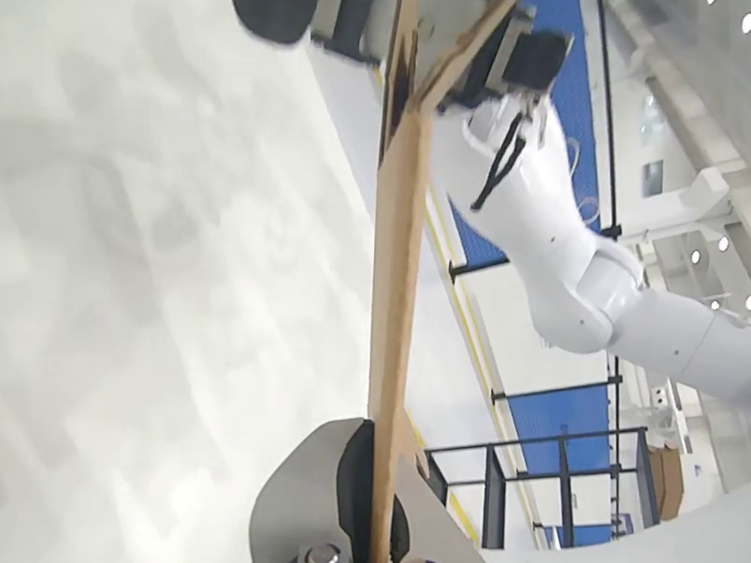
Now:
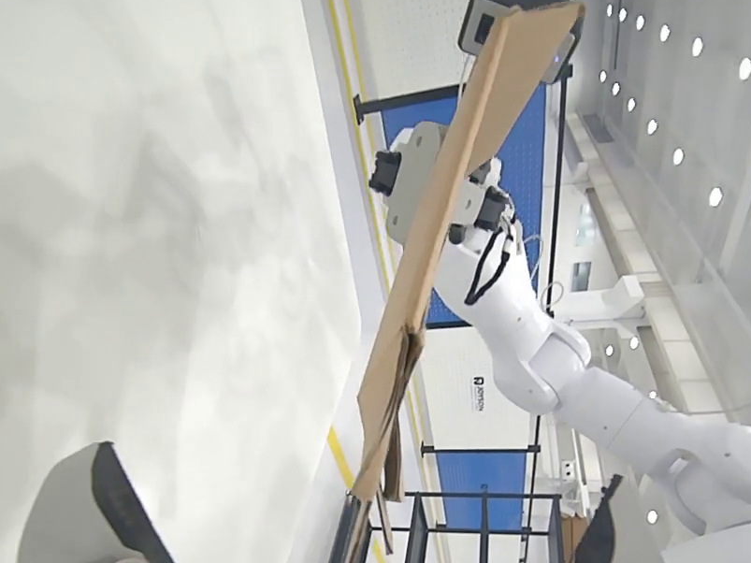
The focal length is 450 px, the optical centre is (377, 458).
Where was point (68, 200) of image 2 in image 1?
[35, 225]
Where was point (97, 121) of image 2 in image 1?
[50, 137]
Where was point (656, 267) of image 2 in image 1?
[739, 153]
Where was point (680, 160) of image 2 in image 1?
[750, 27]
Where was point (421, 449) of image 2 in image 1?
[491, 397]
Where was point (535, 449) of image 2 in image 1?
[616, 380]
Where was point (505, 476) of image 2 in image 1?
[587, 413]
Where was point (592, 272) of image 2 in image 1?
[665, 171]
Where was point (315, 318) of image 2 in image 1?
[335, 285]
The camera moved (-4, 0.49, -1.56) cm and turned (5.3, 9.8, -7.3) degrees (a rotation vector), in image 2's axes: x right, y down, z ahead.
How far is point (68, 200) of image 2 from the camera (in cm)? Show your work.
In image 1: (35, 225)
Lens distortion: too large to triangulate
Depth ≈ 20.8 cm
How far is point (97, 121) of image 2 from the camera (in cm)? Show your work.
In image 1: (50, 137)
Lens distortion: too large to triangulate
Depth ≈ 22.0 cm
